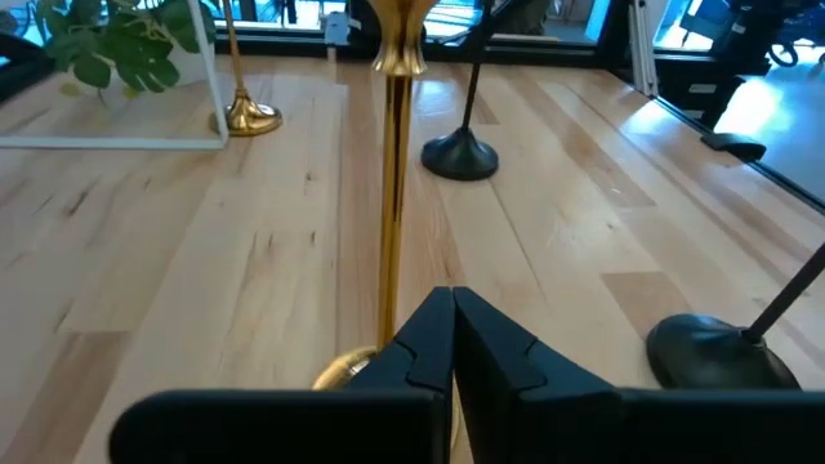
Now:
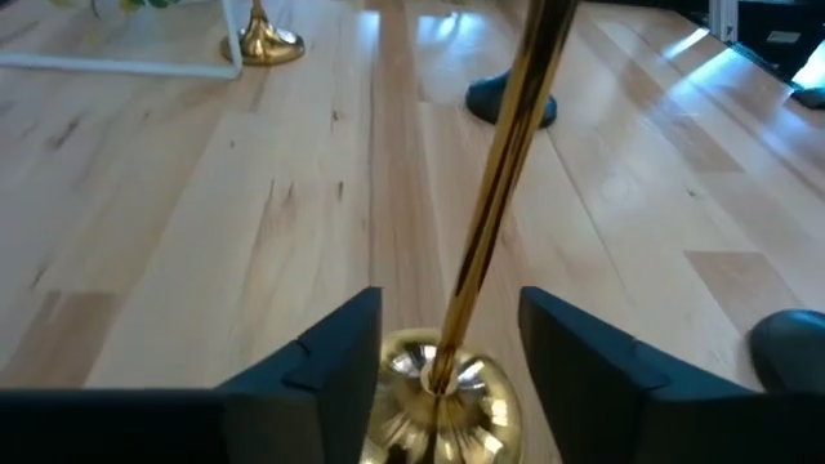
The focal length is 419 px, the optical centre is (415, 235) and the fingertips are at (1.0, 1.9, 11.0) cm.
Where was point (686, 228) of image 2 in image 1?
[603, 255]
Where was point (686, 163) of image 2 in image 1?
[608, 200]
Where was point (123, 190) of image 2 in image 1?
[128, 247]
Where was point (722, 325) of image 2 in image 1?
[625, 329]
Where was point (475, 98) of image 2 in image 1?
[428, 155]
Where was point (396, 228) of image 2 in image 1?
[359, 268]
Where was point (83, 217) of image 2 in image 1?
[95, 271]
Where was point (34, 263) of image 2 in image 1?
[55, 311]
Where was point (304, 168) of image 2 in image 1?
[282, 221]
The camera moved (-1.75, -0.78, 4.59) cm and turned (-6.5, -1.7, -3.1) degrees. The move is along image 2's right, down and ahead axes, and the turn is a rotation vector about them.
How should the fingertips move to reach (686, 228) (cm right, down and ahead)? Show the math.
Same point in image 1: (603, 255)
Lens distortion: small
Without the rotation = (603, 255) rotated by (6.5, 1.7, 3.1) degrees = (618, 218)
Disparity in x = 618 − 686 = -68 px
Pixels from centre = 618 − 415 = 203 px
Depth = (focal length × move right − pixels from centre × move ahead) / disparity = (419 × (-1.75) − 203 × 4.59) / (-68) = (-733.25 − 931.77) / (-68) = -1665.02 / (-68) = 24.5 cm
Right of the camera ≈ 16.1 cm
Down from the camera ≈ -0.4 cm
From the fingertips = (right, down, depth) − fingertips = (16.1, -0.4, 24.5) − (1.0, 1.9, 11.0) = (15.1, -2.3, 13.5) cm
Between the fingers? no
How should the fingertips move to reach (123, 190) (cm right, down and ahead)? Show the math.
Same point in image 1: (128, 247)
Lens distortion: small
Without the rotation = (128, 247) rotated by (6.5, 1.7, 3.1) degrees = (146, 185)
Disparity in x = 146 − 123 = 23 px
Pixels from centre = 146 − 415 = -269 px
Depth = (focal length × move right − pixels from centre × move ahead) / disparity = (419 × (-1.75) − (-269) × 4.59) / 23 = (-733.25 − (-1234.71)) / 23 = 501.46 / 23 = 21.8 cm
Right of the camera ≈ -15.4 cm
Down from the camera ≈ -2.4 cm
From the fingertips = (right, down, depth) − fingertips = (-15.4, -2.4, 21.8) − (1.0, 1.9, 11.0) = (-16.4, -4.3, 10.8) cm
Between the fingers? no
